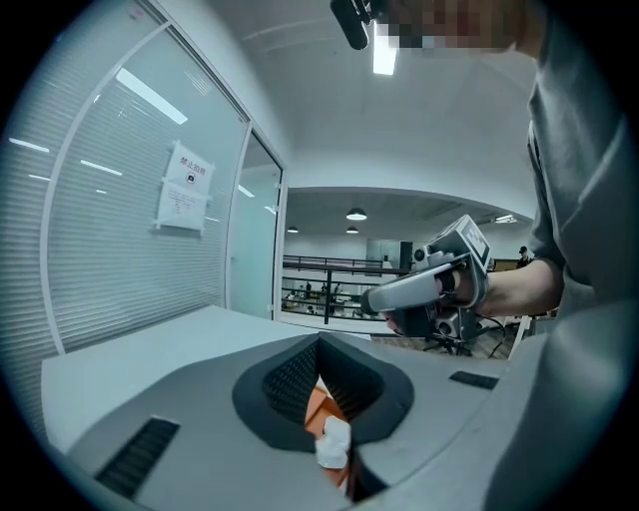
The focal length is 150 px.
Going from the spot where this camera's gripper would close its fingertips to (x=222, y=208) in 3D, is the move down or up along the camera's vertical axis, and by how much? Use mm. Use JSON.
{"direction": "up", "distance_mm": 409}

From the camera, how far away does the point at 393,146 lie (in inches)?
72.99

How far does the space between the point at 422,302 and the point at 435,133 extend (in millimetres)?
3193

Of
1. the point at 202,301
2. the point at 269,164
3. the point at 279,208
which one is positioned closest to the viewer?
the point at 202,301

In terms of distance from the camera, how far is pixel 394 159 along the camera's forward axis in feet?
6.08

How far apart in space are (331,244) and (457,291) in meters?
4.04

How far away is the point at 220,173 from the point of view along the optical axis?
3.006 feet

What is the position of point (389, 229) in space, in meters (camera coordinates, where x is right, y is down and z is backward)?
(2.108, -0.772, -4.186)

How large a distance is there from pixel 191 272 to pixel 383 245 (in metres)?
4.29

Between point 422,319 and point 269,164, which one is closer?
point 422,319

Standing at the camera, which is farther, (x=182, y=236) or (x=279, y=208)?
(x=279, y=208)

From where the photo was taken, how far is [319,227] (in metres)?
4.39

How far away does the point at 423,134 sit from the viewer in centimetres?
175.2

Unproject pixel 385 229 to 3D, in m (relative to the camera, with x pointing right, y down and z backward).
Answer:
(1.997, -0.774, -4.225)

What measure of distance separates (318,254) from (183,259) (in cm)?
359.3

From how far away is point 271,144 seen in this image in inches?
59.70

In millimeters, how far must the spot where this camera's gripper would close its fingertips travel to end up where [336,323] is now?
2318

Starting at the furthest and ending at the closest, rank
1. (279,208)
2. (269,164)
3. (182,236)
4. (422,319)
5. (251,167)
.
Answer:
1. (279,208)
2. (269,164)
3. (251,167)
4. (182,236)
5. (422,319)

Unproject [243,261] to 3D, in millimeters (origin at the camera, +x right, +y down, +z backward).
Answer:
(-757, 70, -1420)

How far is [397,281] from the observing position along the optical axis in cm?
13.6

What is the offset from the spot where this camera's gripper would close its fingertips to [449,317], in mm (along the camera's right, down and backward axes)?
(148, 22, -28)

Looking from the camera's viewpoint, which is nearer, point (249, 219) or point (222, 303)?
point (222, 303)

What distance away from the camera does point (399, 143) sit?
183.5cm

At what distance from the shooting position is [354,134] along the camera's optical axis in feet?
6.46

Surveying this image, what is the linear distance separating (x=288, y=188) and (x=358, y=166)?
1.09 metres

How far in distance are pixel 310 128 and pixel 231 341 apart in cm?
298.6

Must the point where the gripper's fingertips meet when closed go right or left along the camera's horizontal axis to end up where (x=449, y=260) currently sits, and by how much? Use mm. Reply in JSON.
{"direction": "right", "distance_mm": 148}
